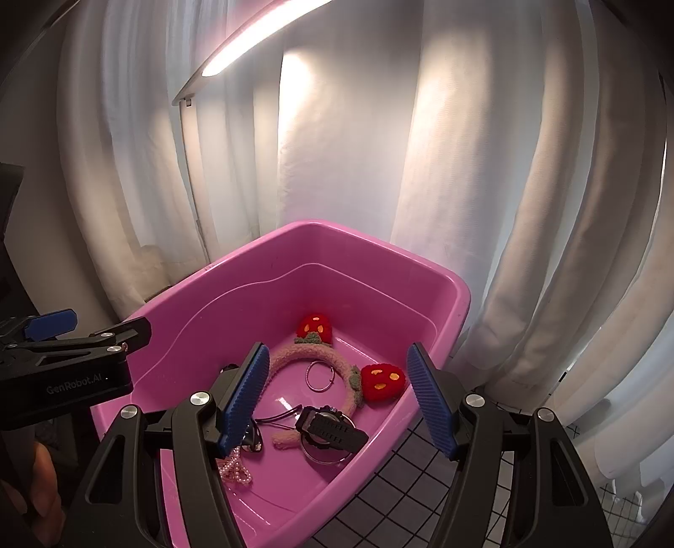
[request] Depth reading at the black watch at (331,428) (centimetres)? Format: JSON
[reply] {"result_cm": 21.4}
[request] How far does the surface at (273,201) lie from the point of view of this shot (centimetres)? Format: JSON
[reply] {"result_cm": 48.8}
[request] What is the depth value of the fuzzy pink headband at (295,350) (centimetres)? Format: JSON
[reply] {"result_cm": 37.4}
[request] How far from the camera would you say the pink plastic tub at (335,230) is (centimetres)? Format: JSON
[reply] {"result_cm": 34.0}
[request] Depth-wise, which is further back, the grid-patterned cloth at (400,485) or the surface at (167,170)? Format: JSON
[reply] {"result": "surface at (167,170)"}
